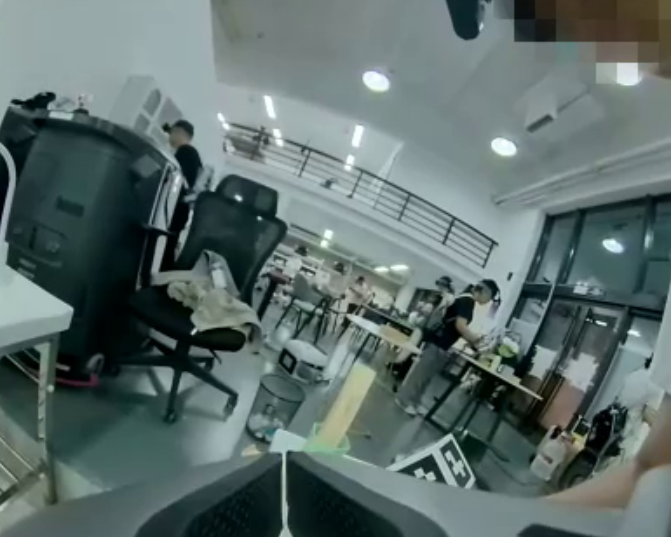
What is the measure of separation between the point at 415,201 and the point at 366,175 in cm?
135.1

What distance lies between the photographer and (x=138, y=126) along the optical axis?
192.5cm

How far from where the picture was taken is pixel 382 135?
6607mm

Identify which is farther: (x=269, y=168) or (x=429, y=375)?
(x=269, y=168)

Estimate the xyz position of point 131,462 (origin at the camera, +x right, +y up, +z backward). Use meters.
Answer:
(-0.667, -0.630, -0.553)

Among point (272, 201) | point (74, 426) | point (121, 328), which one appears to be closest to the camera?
point (74, 426)

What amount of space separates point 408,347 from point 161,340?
1.502m

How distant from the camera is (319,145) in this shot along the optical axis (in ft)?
21.739

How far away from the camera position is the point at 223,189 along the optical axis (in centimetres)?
136.1

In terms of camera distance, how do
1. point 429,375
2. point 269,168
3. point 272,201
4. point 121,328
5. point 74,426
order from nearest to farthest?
point 74,426 → point 121,328 → point 272,201 → point 429,375 → point 269,168

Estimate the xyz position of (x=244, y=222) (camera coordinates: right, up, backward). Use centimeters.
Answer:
(-48.0, 26.2, -138.0)

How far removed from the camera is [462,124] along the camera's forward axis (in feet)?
17.884

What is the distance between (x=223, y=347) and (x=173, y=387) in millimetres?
338

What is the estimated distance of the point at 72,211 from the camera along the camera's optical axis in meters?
0.664

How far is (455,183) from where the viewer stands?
663.0cm

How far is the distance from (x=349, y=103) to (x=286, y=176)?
2.302m

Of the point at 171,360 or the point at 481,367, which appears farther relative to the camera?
the point at 481,367

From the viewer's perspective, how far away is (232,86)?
19.911 ft

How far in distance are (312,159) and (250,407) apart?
6.325m

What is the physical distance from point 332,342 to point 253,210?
2.961 metres

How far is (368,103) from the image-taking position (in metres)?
5.886

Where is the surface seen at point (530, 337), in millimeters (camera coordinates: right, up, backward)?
(3866, -1162, -4607)

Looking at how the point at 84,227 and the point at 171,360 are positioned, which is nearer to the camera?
the point at 84,227
